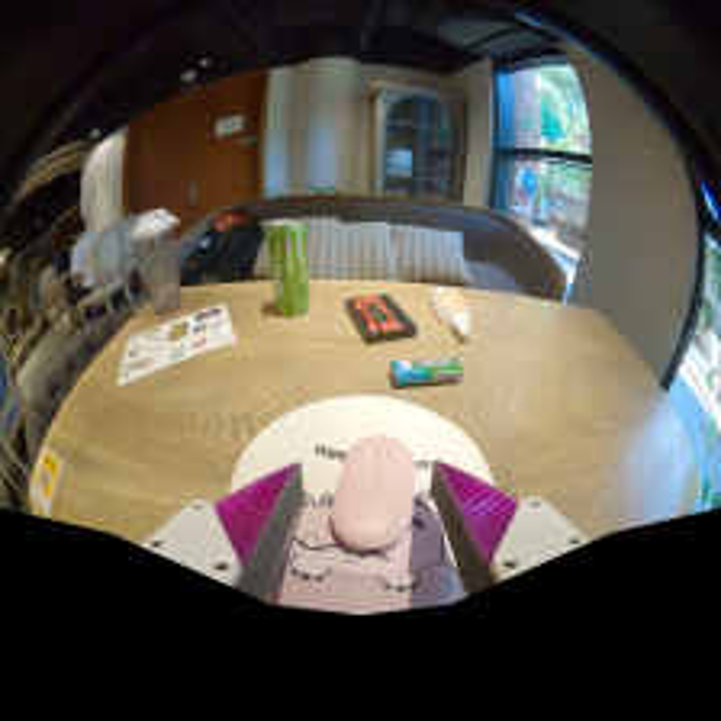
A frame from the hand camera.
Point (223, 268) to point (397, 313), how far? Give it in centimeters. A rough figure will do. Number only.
94
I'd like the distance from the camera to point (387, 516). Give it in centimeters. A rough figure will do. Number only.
18
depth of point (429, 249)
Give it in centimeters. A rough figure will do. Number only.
116
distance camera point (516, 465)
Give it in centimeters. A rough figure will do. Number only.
23
